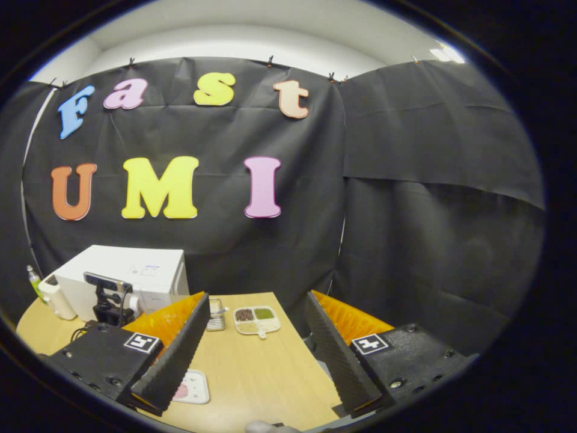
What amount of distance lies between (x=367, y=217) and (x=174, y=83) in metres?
1.270

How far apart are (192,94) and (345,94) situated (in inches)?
35.12

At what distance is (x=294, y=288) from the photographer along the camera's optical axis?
100.5cm

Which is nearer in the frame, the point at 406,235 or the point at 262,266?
the point at 406,235

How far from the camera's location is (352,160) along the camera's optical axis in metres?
0.972

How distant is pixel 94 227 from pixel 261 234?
84.2cm

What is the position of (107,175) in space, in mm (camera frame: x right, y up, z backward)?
(-790, 225, -557)

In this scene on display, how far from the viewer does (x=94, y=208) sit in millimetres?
538

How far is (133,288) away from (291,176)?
818 mm

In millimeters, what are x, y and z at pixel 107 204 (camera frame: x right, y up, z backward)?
(-794, 69, -576)

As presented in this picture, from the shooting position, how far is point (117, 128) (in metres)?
0.534

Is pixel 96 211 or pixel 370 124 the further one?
pixel 370 124

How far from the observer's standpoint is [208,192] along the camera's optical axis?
2.598 ft

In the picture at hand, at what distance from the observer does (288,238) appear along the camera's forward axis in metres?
0.956

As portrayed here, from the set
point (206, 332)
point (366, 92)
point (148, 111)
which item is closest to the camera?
point (206, 332)

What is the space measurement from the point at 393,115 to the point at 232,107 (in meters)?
0.794

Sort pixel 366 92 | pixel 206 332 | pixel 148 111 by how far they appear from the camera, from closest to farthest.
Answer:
pixel 206 332 < pixel 148 111 < pixel 366 92

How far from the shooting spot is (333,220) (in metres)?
1.017

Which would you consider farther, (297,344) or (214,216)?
(214,216)

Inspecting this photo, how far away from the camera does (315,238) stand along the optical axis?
3.270 ft

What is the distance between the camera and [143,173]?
2.140ft

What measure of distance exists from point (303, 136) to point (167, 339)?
0.992m

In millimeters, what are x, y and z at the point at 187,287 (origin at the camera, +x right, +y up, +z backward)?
(-394, -324, -644)
